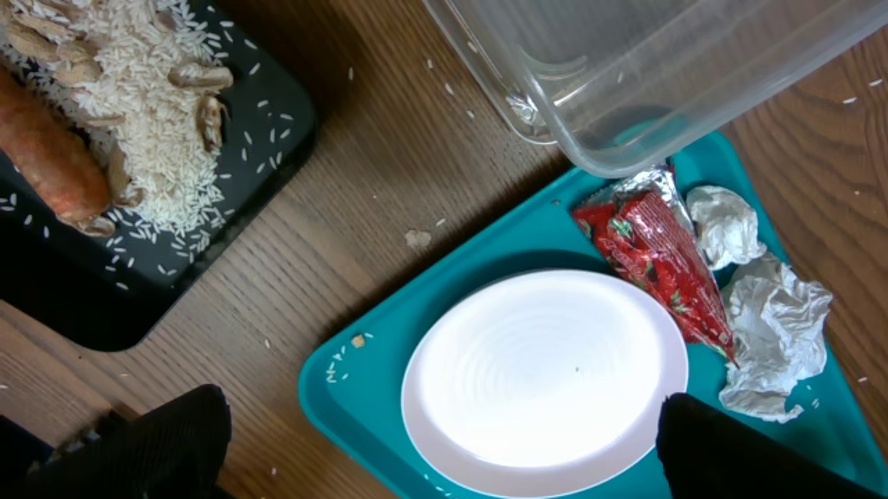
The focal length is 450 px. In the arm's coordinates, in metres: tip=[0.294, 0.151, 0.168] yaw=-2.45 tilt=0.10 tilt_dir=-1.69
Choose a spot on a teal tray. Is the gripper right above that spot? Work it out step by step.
Teal tray: at (534, 240)
Where the gripper would land: (423, 192)
Offset right in the image ~ 0.066 m
Offset up in the image ~ -0.029 m
Image right, in the arm's axes = (cos(yaw), sin(yaw)) = (cos(-2.45), sin(-2.45)) = (-0.770, -0.638)
Image up, in the arm's axes = (-sin(yaw), cos(yaw)) = (0.638, -0.770)
Move = offset right * image right + offset up * image up = 0.066 * (-0.770, -0.638) + (-0.029) * (0.638, -0.770) = (-0.069, -0.020) m
New position = tip + move = (0.294, 0.151) + (-0.069, -0.020) = (0.225, 0.131) m
Distance to move = sqrt((-0.069)**2 + (-0.020)**2) = 0.072 m
Lined up (within 0.02 m)? 0.072 >= 0.02, so no
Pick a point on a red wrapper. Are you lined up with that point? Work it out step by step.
Red wrapper: at (627, 221)
Where the gripper would land: (423, 192)
Offset right in the image ~ 0.109 m
Offset up in the image ~ -0.008 m
Image right, in the arm's axes = (cos(yaw), sin(yaw)) = (cos(-2.45), sin(-2.45)) = (-0.770, -0.638)
Image up, in the arm's axes = (-sin(yaw), cos(yaw)) = (0.638, -0.770)
Move = offset right * image right + offset up * image up = 0.109 * (-0.770, -0.638) + (-0.008) * (0.638, -0.770) = (-0.089, -0.063) m
New position = tip + move = (0.294, 0.151) + (-0.089, -0.063) = (0.205, 0.088) m
Distance to move = sqrt((-0.089)**2 + (-0.063)**2) = 0.109 m
Lined up (within 0.02 m)? 0.109 >= 0.02, so no
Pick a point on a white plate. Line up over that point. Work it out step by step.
White plate: at (547, 368)
Where the gripper would land: (423, 192)
Offset right in the image ~ 0.082 m
Offset up in the image ~ -0.119 m
Image right, in the arm's axes = (cos(yaw), sin(yaw)) = (cos(-2.45), sin(-2.45)) = (-0.770, -0.638)
Image up, in the arm's axes = (-sin(yaw), cos(yaw)) = (0.638, -0.770)
Move = offset right * image right + offset up * image up = 0.082 * (-0.770, -0.638) + (-0.119) * (0.638, -0.770) = (-0.139, 0.039) m
New position = tip + move = (0.294, 0.151) + (-0.139, 0.039) = (0.155, 0.190) m
Distance to move = sqrt((-0.139)**2 + 0.039**2) = 0.144 m
Lined up already (within 0.02 m)? 0.144 >= 0.02, so no
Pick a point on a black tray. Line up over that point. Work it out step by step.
Black tray: at (57, 282)
Where the gripper would land: (423, 192)
Offset right in the image ~ -0.205 m
Offset up in the image ~ -0.046 m
Image right, in the arm's axes = (cos(yaw), sin(yaw)) = (cos(-2.45), sin(-2.45)) = (-0.770, -0.638)
Image up, in the arm's axes = (-sin(yaw), cos(yaw)) = (0.638, -0.770)
Move = offset right * image right + offset up * image up = -0.205 * (-0.770, -0.638) + (-0.046) * (0.638, -0.770) = (0.129, 0.166) m
New position = tip + move = (0.294, 0.151) + (0.129, 0.166) = (0.423, 0.317) m
Distance to move = sqrt(0.129**2 + 0.166**2) = 0.210 m
Lined up already (within 0.02 m)? 0.210 >= 0.02, so no
